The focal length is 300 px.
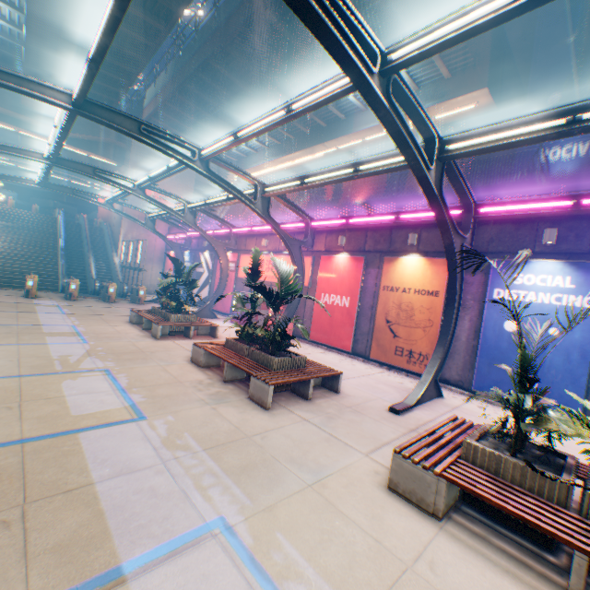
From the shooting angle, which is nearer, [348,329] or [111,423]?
[111,423]

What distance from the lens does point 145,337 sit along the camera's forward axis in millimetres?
11555

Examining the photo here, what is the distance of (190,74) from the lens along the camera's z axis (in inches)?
750

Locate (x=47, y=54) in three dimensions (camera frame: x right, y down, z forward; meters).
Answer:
(-14.03, -13.61, 16.72)

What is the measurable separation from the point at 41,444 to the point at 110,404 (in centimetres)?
150

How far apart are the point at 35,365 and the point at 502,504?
9554 mm

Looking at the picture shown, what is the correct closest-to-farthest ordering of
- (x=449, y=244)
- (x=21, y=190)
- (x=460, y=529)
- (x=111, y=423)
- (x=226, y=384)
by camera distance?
(x=460, y=529) < (x=111, y=423) < (x=226, y=384) < (x=449, y=244) < (x=21, y=190)

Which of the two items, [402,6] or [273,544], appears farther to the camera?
[402,6]

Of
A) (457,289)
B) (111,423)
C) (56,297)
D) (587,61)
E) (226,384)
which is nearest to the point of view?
(111,423)

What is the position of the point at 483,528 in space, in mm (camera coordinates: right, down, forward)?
(2460, 3050, 3850)

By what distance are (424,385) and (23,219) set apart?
1327 inches

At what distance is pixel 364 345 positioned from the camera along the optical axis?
1293 cm

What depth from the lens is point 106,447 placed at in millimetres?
4422

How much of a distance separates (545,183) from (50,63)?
25.7m

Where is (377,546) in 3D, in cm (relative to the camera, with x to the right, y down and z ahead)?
(94, 285, 334)

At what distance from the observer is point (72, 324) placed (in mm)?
12156

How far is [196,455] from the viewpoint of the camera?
453 centimetres

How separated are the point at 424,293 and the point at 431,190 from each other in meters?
4.85

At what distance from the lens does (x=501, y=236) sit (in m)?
9.56

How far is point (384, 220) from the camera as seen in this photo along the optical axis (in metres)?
11.6

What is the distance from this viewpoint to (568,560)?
3.53 meters

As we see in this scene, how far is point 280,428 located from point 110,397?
356cm

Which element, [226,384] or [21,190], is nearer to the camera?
[226,384]
